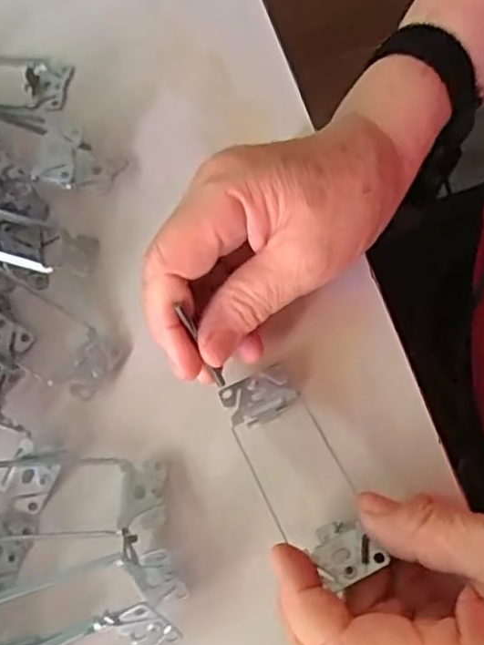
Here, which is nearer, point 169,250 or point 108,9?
point 169,250

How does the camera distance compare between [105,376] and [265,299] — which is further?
[105,376]

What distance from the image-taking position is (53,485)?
30.5 centimetres

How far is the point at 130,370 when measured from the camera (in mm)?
328

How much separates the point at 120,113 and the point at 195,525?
241 mm

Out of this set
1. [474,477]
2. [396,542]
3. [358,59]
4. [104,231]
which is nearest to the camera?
[396,542]

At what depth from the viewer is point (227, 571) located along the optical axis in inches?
11.12

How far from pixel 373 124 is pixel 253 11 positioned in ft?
0.615

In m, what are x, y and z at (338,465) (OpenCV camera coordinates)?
(0.045, 0.066, 0.291)

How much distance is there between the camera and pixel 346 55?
0.968 metres

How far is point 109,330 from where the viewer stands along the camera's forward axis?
13.31 inches

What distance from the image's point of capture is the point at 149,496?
0.948ft

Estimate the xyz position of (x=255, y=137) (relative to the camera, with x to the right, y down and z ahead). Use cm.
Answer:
(0.9, -10.9, 38.6)

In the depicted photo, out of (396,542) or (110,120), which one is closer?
(396,542)

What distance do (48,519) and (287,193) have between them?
0.595 ft

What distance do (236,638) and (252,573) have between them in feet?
0.088

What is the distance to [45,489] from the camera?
0.304 metres

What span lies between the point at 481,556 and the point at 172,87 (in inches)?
12.27

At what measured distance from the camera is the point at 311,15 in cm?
92.4

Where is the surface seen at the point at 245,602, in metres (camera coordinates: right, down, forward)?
(0.002, 0.122, 0.276)

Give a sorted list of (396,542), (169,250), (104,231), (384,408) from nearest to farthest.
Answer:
(396,542)
(169,250)
(384,408)
(104,231)

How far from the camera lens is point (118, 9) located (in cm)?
42.6

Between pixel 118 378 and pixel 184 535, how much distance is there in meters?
0.085
